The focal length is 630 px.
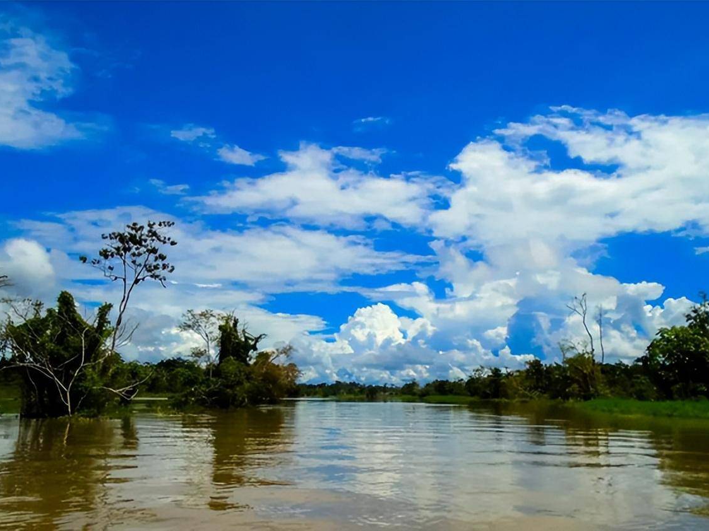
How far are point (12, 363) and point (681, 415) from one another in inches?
1379

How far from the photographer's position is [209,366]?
50.7m

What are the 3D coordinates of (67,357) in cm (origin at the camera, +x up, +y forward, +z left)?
(-460, 3138, 1436)

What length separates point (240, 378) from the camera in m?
49.0

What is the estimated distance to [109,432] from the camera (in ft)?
80.8

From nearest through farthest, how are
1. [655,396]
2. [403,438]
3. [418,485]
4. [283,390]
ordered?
1. [418,485]
2. [403,438]
3. [655,396]
4. [283,390]

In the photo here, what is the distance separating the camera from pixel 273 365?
61560 millimetres

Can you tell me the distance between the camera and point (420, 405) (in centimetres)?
7297

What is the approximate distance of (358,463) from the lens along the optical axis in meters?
16.0

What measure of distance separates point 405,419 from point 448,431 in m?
12.2

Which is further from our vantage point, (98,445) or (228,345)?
(228,345)

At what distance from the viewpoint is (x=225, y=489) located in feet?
38.6

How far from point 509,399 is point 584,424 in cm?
4803

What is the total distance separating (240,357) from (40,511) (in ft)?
157

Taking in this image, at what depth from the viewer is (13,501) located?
1027 centimetres

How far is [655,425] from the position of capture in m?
30.4

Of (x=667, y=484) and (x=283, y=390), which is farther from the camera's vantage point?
(x=283, y=390)

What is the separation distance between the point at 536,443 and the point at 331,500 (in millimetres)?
12717

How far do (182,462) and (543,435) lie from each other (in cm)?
1524

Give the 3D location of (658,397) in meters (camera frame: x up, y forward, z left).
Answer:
(-9.49, 45.56, -21.77)

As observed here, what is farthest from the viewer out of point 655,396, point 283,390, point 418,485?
point 283,390

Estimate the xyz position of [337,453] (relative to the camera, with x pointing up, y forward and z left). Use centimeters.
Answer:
(-550, 1842, 50)

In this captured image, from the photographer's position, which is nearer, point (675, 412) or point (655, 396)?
point (675, 412)
